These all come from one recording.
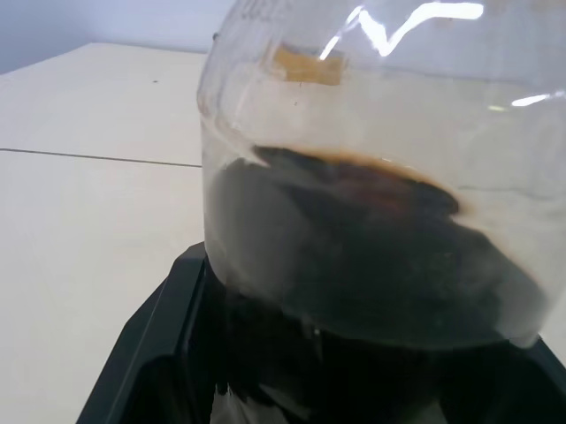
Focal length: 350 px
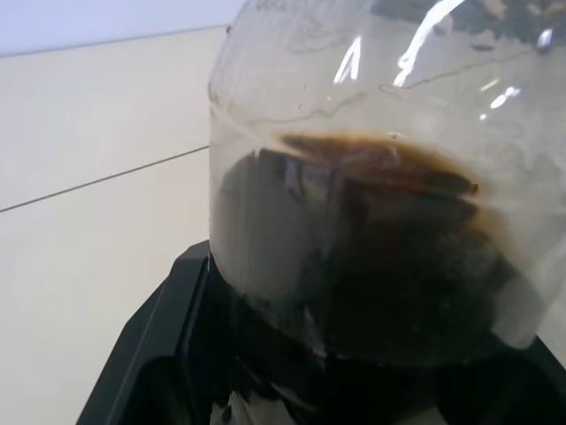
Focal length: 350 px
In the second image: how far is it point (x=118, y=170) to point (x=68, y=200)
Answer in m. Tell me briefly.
The segment joining point (x=118, y=170) and point (x=68, y=200) has a length of 0.03 m.
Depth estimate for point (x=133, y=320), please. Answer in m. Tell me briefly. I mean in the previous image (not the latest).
Point (x=133, y=320) lies at roughly 0.06 m from the camera.
